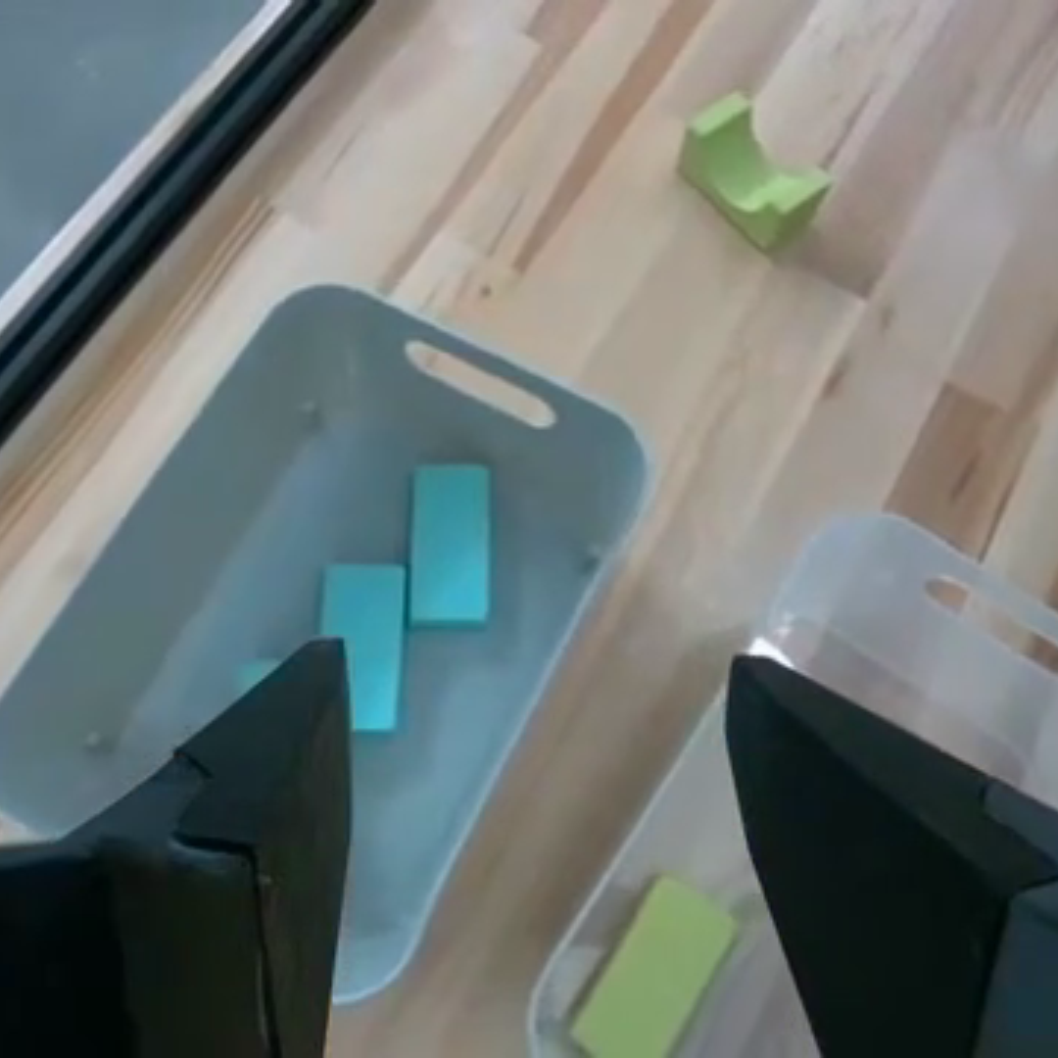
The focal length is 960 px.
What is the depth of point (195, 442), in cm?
30.7
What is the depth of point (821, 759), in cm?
8.4
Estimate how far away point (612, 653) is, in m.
0.364
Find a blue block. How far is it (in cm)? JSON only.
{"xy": [454, 483], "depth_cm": 36.3}
